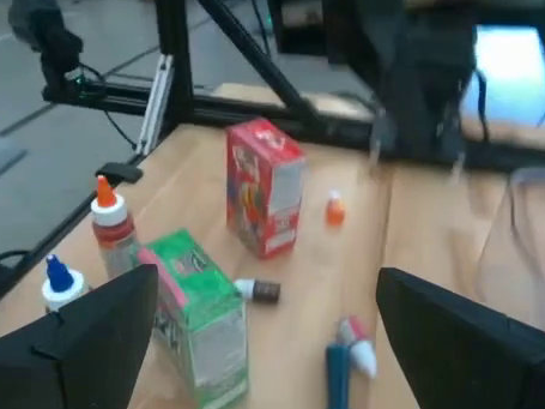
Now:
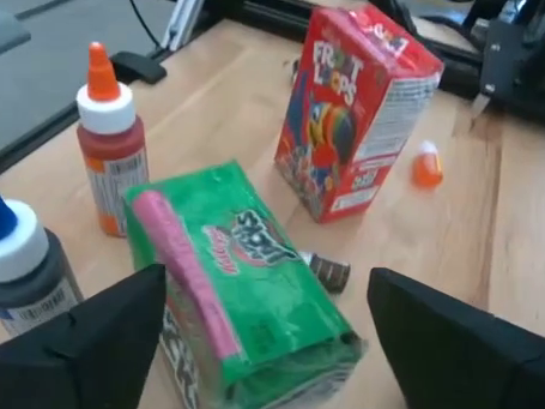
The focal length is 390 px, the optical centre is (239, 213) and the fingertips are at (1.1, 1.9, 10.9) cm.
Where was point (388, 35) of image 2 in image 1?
[273, 136]
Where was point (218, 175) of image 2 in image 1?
[177, 235]
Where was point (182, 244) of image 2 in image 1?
[162, 267]
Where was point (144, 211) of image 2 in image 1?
[142, 258]
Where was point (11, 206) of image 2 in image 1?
[70, 272]
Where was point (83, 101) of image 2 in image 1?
[95, 208]
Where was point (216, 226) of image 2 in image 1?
[177, 258]
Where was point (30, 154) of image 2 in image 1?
[54, 247]
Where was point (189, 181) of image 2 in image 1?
[163, 241]
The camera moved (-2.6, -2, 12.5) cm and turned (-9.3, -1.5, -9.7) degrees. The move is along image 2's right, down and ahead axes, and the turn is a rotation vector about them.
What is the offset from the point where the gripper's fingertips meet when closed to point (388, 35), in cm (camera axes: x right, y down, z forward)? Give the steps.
Match in image 1: (273, 136)
Lens distortion: small
With the camera's turn undone = (273, 136) rotated by (9.3, 1.5, 9.7) degrees = (304, 76)
Disparity in x = 304 - 388 = -84 px
Pixels from centre = 304 - 239 = 65 px
Depth = (focal length × move right - pixels from centre × move ahead) / disparity = (390 × (-2.6) - 65 × 12.5) / (-84) = (-1014 - 812.5) / (-84) = -1826.5 / (-84) = 21.7 cm
Right of the camera = (x - centre x) × depth / focal length = (388 - 239) × 21.7 / 390 = 8.3 cm
Down from the camera = (y - centre y) × depth / focal length = (35 - 213) × 21.7 / 390 = -9.9 cm
Offset = (right, down, depth) - fingertips = (8.3, -9.9, 21.7) - (1.1, 1.9, 10.9) = (7.2, -11.8, 10.8) cm
Would closing now pinch that exact spot? no
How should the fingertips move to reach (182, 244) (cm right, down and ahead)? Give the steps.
Match in image 1: (162, 267)
Lens distortion: small
With the camera's turn undone = (162, 267) rotated by (9.3, 1.5, 9.7) degrees = (170, 191)
Disparity in y = 191 - 244 = -53 px
Pixels from centre = 191 - 213 = -22 px
Depth = (focal length × move down - pixels from centre × move ahead) / disparity = (390 × (-2) - (-22) × 12.5) / (-53) = (-780 - (-275)) / (-53) = -505 / (-53) = 9.5 cm
Right of the camera = (x - centre x) × depth / focal length = (182 - 239) × 9.5 / 390 = -1.4 cm
Down from the camera = (y - centre y) × depth / focal length = (244 - 213) × 9.5 / 390 = 0.8 cm
Offset = (right, down, depth) - fingertips = (-1.4, 0.8, 9.5) - (1.1, 1.9, 10.9) = (-2.5, -1.1, -1.4) cm
Would closing now pinch that exact spot? maybe
